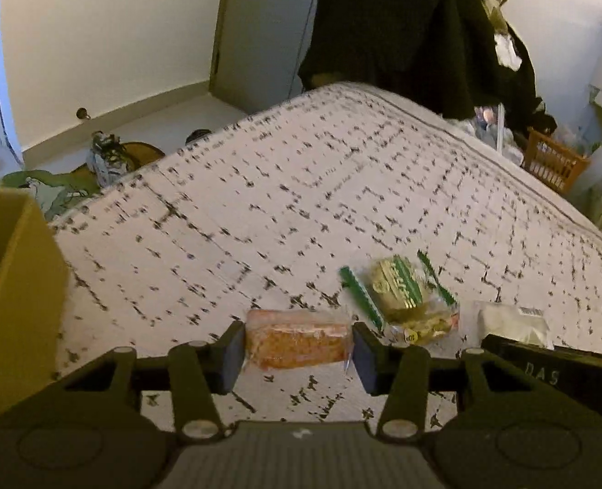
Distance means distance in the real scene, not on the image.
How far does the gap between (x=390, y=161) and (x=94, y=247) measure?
12.75 inches

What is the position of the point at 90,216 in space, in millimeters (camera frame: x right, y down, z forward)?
(-175, -24, 245)

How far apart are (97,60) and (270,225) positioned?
43.50 inches

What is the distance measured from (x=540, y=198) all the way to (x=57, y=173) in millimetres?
1274

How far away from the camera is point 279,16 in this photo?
1.08 m

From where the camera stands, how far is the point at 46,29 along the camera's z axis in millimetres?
661

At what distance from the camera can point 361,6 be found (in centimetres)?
47.8

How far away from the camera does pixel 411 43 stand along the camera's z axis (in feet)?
1.51

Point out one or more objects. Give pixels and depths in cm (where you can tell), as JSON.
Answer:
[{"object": "round snack bag", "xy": [400, 297], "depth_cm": 24.1}, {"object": "orange plastic-wrapped cake", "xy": [297, 344], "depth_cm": 12.9}, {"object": "box", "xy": [6, 290]}, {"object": "bed", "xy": [304, 198], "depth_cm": 31.9}]

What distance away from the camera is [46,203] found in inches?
31.51

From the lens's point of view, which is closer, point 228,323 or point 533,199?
point 228,323

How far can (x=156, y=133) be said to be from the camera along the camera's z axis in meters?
1.15

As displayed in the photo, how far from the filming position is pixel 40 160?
90.6 cm

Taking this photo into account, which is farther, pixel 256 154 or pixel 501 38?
pixel 501 38

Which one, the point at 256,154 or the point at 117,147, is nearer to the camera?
the point at 256,154

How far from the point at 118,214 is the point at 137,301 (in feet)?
0.27

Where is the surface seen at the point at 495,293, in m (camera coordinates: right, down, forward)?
(0.184, 0.046, 0.282)

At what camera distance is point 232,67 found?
1.32m
